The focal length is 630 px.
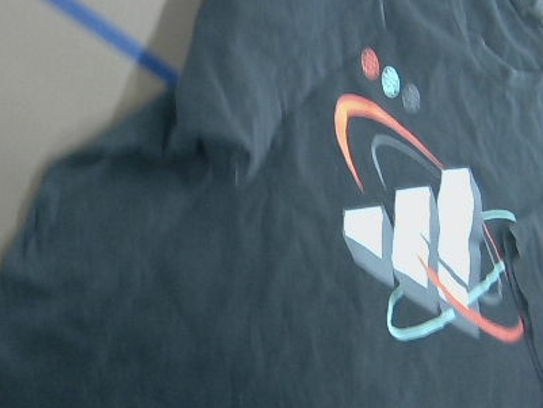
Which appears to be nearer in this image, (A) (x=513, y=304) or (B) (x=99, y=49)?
(B) (x=99, y=49)

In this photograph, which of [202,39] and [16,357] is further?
[202,39]

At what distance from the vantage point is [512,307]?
0.522 meters

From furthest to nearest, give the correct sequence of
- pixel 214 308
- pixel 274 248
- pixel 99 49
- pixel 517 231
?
pixel 517 231, pixel 274 248, pixel 214 308, pixel 99 49

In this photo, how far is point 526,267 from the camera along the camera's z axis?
52.5cm

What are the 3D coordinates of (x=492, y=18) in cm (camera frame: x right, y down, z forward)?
(17.3, -14.7, 51.1)

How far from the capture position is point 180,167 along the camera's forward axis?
34.9 centimetres

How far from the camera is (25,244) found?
0.300 metres

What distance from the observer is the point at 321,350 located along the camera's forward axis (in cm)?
40.8

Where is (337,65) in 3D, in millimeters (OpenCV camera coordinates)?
(44, -92, 421)

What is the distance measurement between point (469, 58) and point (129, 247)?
0.309 meters

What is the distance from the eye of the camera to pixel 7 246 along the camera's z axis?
0.296 m

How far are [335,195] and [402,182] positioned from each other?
0.210 ft

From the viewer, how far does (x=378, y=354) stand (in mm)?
437

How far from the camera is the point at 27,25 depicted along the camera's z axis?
30.3cm

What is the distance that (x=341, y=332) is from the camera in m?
0.418

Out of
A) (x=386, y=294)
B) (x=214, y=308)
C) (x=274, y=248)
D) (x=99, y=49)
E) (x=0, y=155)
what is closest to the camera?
(x=0, y=155)

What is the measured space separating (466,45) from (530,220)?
15.0cm

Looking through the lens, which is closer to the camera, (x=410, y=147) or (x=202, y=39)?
(x=202, y=39)

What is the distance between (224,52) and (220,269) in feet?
0.402

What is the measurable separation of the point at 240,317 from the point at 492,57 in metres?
0.297

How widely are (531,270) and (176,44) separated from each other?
0.347 meters

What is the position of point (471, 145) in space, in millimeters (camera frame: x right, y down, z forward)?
(153, -45, 497)
